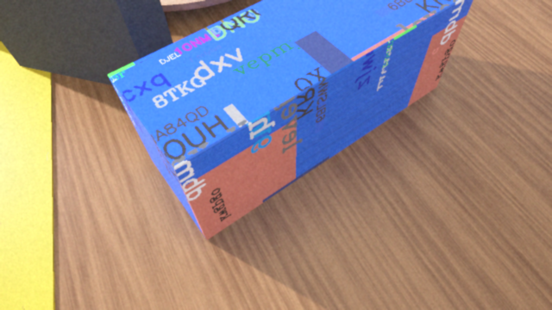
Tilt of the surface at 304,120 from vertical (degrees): 0°
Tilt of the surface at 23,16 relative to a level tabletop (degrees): 90°
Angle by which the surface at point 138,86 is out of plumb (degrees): 90°
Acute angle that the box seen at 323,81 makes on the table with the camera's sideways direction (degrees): 36°
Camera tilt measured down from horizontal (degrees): 56°
